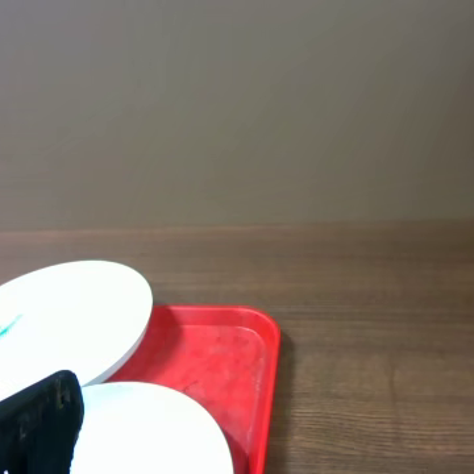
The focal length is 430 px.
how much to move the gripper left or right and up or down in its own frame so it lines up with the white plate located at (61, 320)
left 22.2 cm and down 17.7 cm
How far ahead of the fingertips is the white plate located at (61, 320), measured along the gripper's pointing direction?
~26.9 cm
